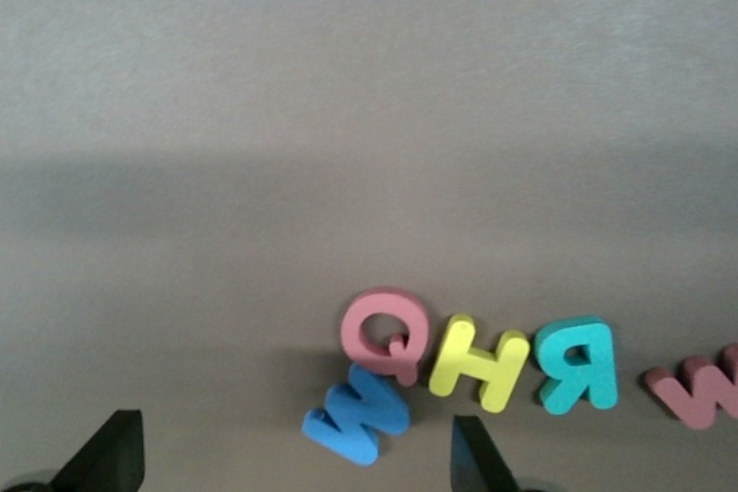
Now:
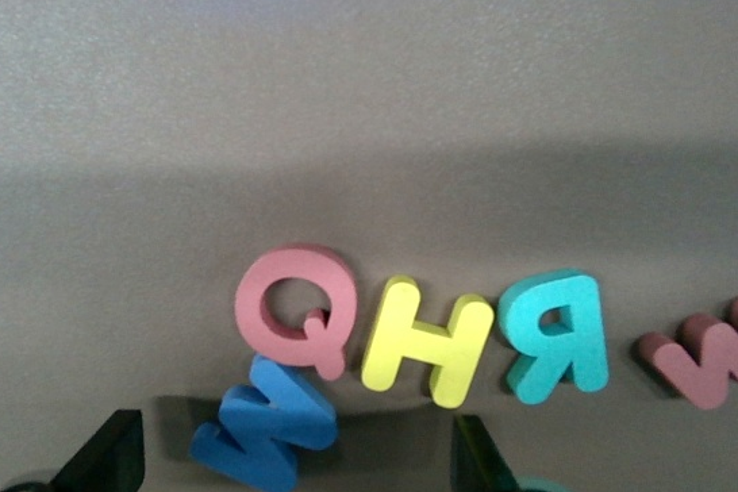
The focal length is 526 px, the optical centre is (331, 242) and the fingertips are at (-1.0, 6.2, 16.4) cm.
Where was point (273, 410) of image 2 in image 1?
[363, 404]
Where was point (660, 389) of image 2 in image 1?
[660, 411]
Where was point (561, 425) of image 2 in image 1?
[579, 432]
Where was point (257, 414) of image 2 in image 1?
[351, 406]
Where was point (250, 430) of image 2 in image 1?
[345, 417]
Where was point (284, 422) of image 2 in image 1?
[370, 413]
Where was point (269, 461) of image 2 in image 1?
[358, 439]
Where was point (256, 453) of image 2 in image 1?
[349, 433]
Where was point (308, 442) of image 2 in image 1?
[387, 428]
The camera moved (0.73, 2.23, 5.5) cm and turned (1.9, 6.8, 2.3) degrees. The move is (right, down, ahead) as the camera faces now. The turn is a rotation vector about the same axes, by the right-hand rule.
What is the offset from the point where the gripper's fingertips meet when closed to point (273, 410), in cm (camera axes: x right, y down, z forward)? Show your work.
Same point in image 1: (363, 404)
Lens distortion: small
Corrected for the turn = (363, 404) rotated by (-1.9, -6.8, -2.3) degrees = (307, 423)
Parallax in x = 307 − 273 = 34 px
Pixels from centre = 307 − 331 = -24 px
Depth = (focal length × move right − pixels from centre × move ahead) ÷ parallax = (526 × 0.73 − (-24) × 5.5) ÷ 34 = (383.98 − (-132)) ÷ 34 = 515.98 ÷ 34 = 15.2 cm
Right of the camera = (x − centre x) × depth ÷ focal length = (273 − 331) × 15.2 ÷ 526 = -1.7 cm
Down from the camera = (y − centre y) × depth ÷ focal length = (410 − 242) × 15.2 ÷ 526 = 4.9 cm
From the fingertips = (right, down, depth) − fingertips = (-1.7, 4.9, 15.2) − (-1.0, 6.2, 16.4) = (-0.7, -1.3, -1.2) cm
Between the fingers? maybe
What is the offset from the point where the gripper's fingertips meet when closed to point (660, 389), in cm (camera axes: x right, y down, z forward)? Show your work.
Same point in image 1: (660, 411)
Lens distortion: small
Corrected for the turn = (660, 411) rotated by (-1.9, -6.8, -2.3) degrees = (588, 407)
Parallax in x = 588 − 660 = -72 px
Pixels from centre = 588 − 331 = 257 px
Depth = (focal length × move right − pixels from centre × move ahead) ÷ parallax = (526 × 0.73 − 257 × 5.5) ÷ (-72) = (383.98 − 1413.5) ÷ (-72) = -1029.52 ÷ (-72) = 14.3 cm
Right of the camera ≈ 9.1 cm
Down from the camera ≈ 4.1 cm
From the fingertips = (right, down, depth) − fingertips = (9.1, 4.1, 14.3) − (-1.0, 6.2, 16.4) = (10.1, -2.1, -2.1) cm
Between the fingers? no
